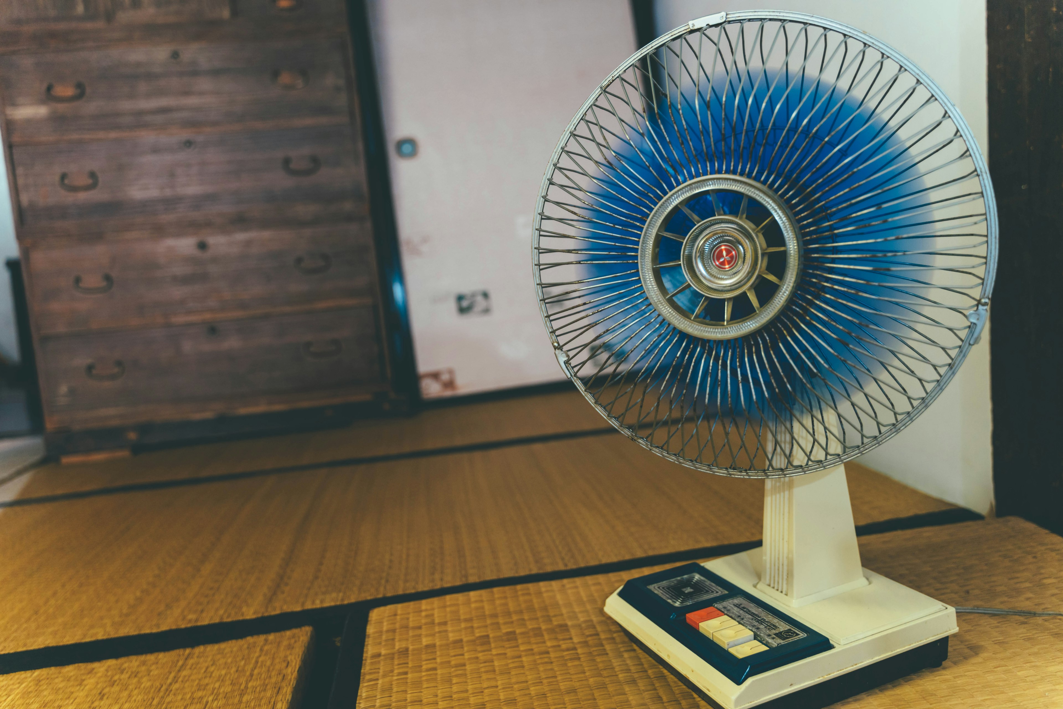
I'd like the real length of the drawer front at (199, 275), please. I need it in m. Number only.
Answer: 0.702
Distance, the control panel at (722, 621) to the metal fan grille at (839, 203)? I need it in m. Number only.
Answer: 0.339
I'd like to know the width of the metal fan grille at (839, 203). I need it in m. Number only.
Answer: 0.364
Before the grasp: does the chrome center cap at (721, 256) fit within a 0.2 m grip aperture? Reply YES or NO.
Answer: YES
